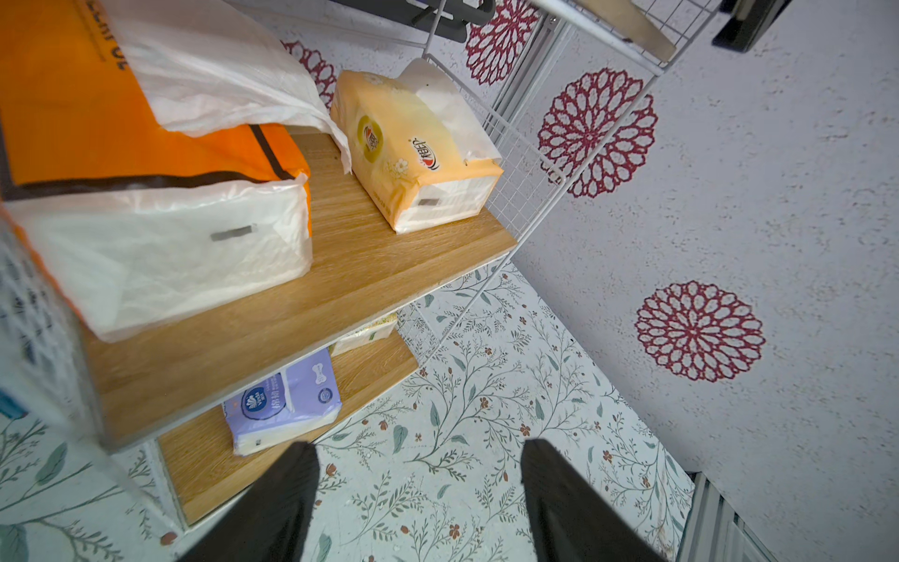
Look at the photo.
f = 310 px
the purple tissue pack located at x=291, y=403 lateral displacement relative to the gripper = left by 13cm
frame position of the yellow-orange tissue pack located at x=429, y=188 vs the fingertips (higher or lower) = higher
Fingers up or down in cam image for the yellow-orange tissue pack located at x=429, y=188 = up
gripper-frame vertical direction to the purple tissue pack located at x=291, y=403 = down
